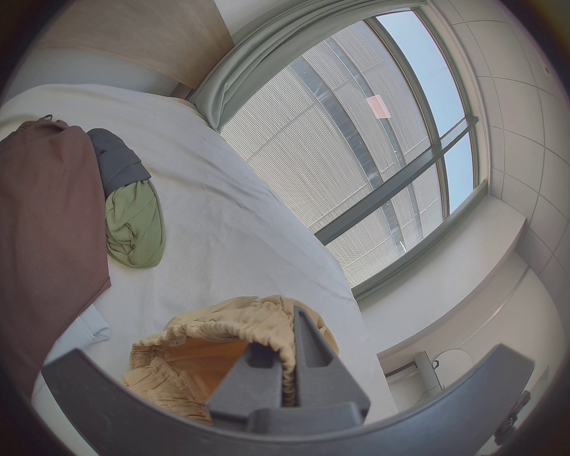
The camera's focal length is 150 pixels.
(1) How far back from the lens is the surface at (397, 136) in m?
Solution: roughly 1.09 metres
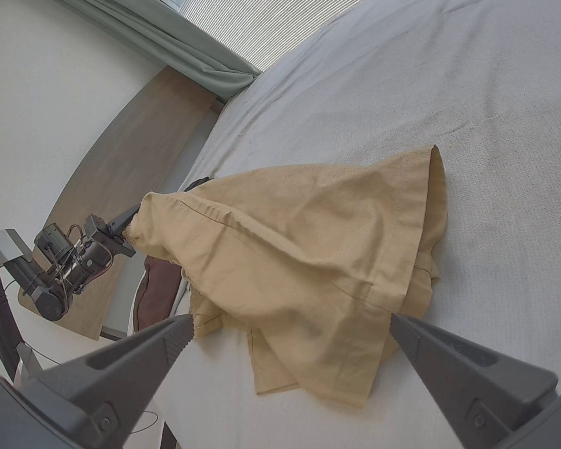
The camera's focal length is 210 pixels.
(2) How far back from the lens is the surface at (149, 113) in m?
Solution: roughly 0.97 metres
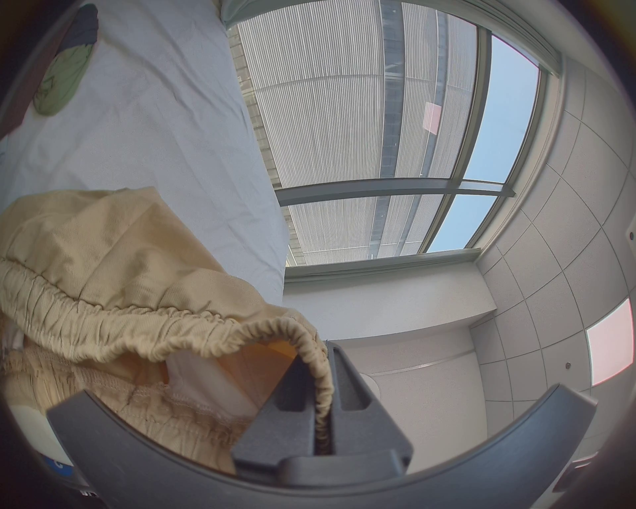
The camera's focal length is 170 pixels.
(3) How far back from the lens is the surface at (232, 126) in m?
Solution: roughly 0.63 metres
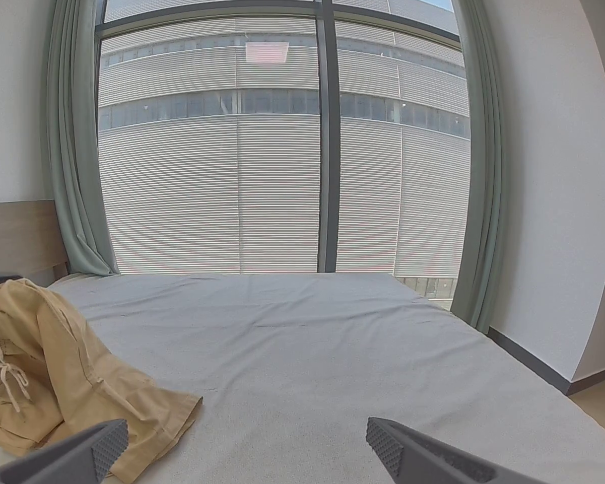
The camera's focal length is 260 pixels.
(4) How far back from the lens is the surface at (377, 262) in m?
Solution: roughly 1.62 metres
